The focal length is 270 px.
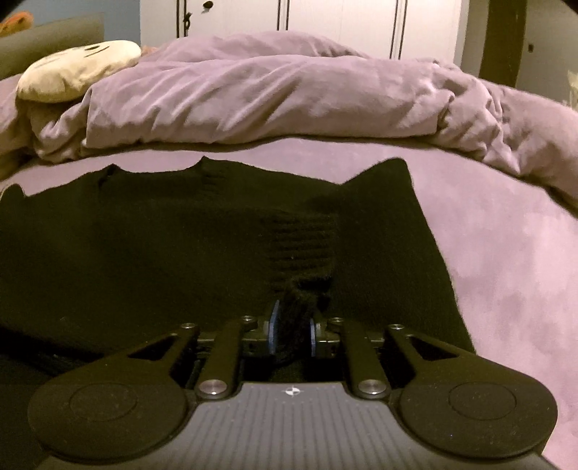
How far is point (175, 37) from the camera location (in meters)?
1.493

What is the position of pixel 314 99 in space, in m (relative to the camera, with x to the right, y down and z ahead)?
(0.030, -0.206, 0.352)

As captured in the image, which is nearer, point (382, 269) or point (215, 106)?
point (382, 269)

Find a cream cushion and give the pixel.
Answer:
(75, 68)

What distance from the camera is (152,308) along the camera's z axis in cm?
14.2

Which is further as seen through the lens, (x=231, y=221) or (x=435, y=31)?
(x=435, y=31)

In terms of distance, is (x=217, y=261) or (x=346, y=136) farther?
(x=346, y=136)

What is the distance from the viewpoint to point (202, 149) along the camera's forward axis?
14.85 inches

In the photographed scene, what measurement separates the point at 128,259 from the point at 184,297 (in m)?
0.058

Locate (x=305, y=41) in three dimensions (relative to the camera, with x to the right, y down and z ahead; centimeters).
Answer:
(3.0, -52.5, 56.1)

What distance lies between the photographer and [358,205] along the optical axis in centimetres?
18.8

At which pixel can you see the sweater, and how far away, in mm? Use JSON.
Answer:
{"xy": [162, 246], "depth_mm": 178}

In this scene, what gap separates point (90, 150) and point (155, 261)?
0.396 m

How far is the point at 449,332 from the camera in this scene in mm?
120

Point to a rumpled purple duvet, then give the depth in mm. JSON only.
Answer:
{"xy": [289, 97], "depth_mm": 352}

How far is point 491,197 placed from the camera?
0.961 ft

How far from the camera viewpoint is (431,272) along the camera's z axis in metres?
0.147

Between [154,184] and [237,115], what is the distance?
0.170 metres

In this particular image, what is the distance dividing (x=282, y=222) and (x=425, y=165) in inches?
10.76

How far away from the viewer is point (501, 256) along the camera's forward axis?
0.210m
